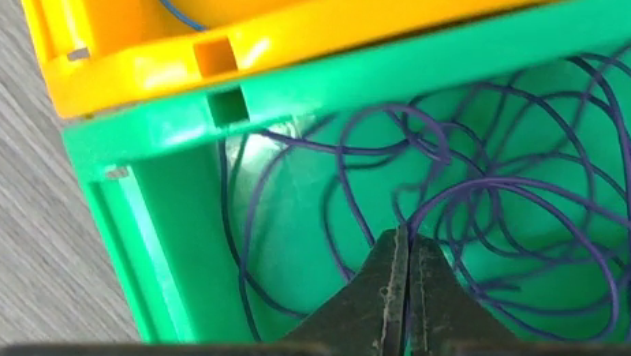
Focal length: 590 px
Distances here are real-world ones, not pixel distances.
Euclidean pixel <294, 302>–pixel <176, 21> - 0.099m
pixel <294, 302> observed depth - 0.206m
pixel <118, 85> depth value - 0.127m
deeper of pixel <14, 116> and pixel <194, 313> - pixel <14, 116>
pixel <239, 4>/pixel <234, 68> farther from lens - pixel <239, 4>
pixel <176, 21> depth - 0.193m
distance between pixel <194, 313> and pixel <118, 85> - 0.069m
